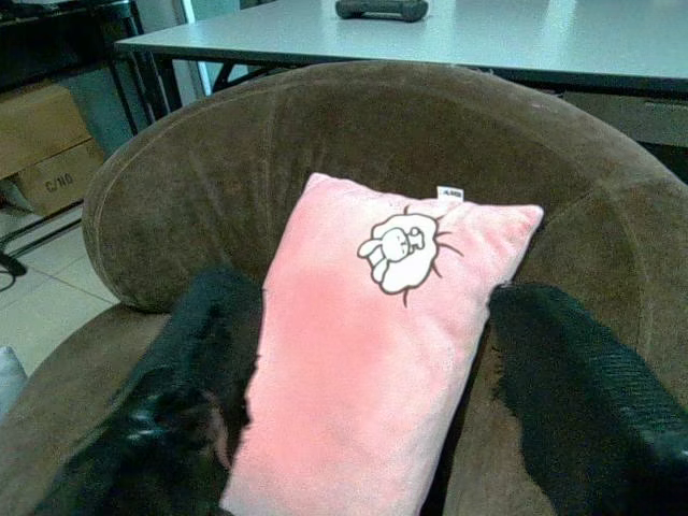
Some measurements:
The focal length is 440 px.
- For this image, determine the depth of point (70, 375). Reply in plain English.
- Somewhere near 61.6 cm.
- Calculate the distance from point (562, 299) to point (642, 201). Reply in plain English.
- Estimated: 34.4 cm.
- depth of point (642, 201)
Reply in plain English.
- Roughly 35.7 cm.
